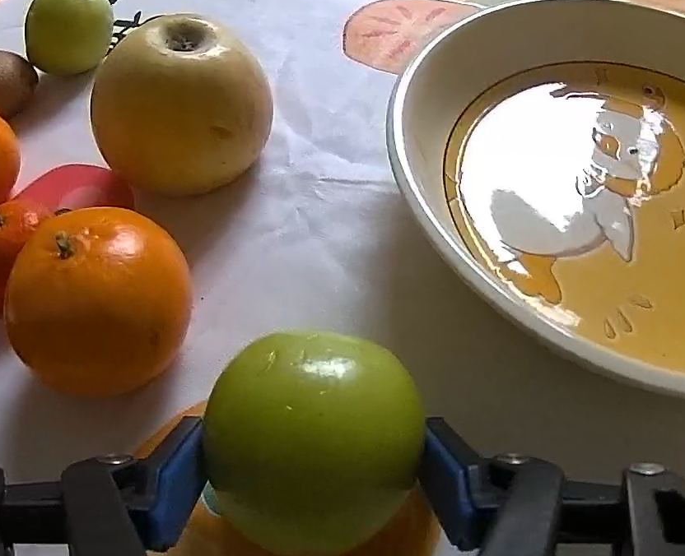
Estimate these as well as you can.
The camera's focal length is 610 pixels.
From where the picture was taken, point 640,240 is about twenty centimetres away.
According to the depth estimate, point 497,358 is eighteen centimetres from the camera.
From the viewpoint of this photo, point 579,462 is sixteen centimetres away.
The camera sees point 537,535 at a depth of seven centimetres.
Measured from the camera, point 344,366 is twelve centimetres away.
